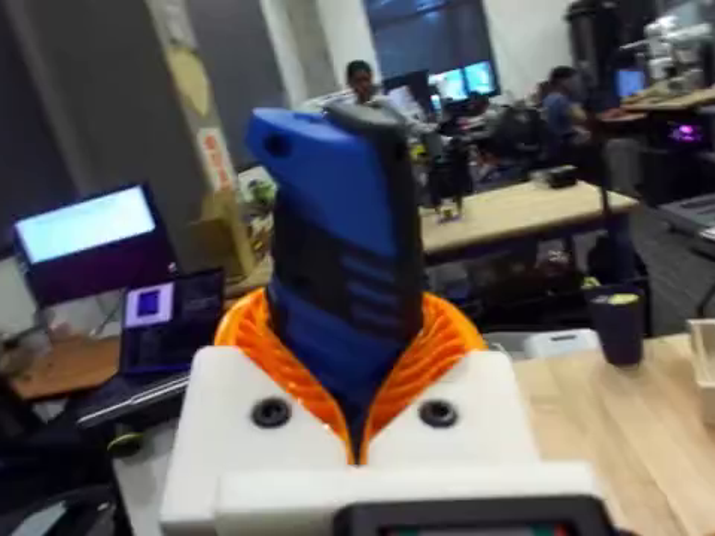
depth of the surface at (26, 209): 2.66m
point-to-point distance the surface at (678, 182)–the surface at (15, 300): 4.26m
distance from the surface at (26, 209) to the surface at (81, 78): 0.78m
